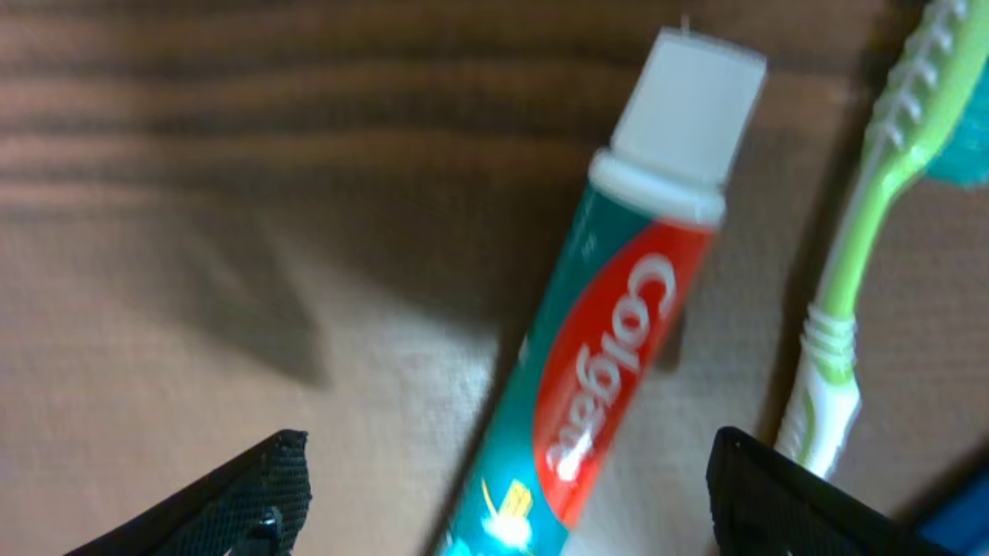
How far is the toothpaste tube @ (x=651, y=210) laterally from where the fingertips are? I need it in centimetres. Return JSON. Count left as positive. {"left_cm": -2.4}
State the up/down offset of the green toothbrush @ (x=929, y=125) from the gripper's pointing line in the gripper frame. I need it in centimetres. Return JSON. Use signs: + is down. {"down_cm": -6.0}
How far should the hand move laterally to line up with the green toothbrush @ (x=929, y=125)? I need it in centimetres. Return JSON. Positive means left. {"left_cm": -6.8}
